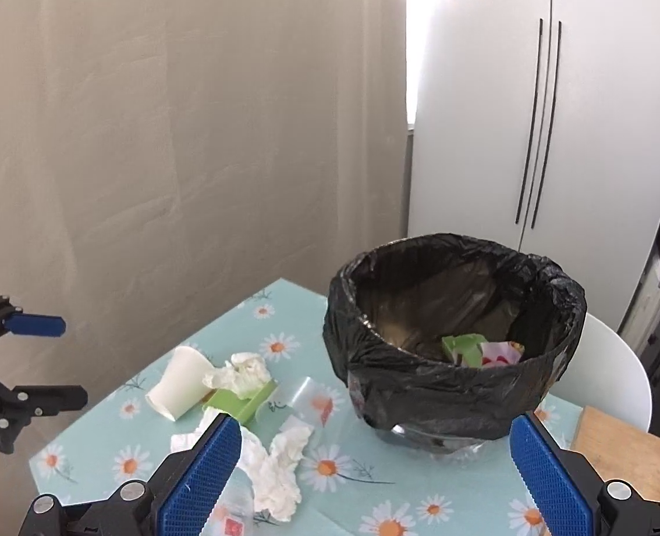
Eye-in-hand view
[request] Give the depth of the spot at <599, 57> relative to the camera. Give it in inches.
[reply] 29.6 inches.
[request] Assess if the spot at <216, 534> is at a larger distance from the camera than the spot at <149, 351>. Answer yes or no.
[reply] No.
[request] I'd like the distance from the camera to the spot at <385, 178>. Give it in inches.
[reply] 51.6 inches.
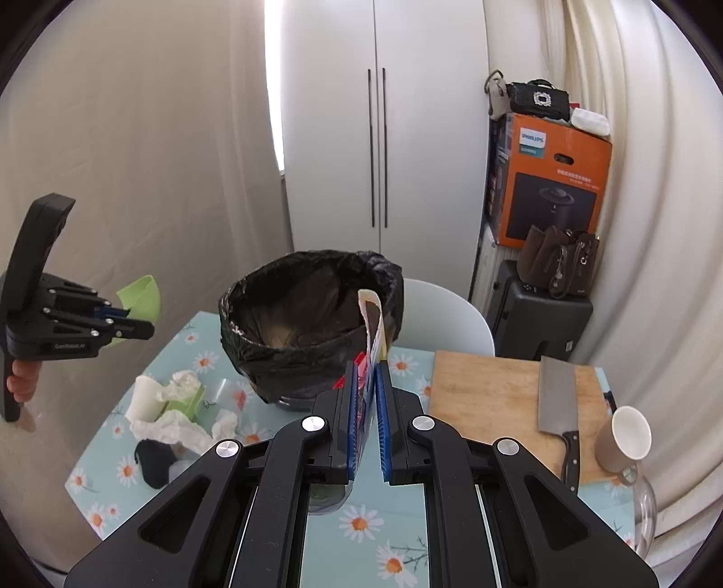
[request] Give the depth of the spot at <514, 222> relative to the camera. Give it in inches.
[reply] 35.7 inches.
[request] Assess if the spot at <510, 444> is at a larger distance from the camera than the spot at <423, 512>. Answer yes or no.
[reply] No.
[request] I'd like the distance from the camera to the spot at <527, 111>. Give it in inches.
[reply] 26.0 inches.
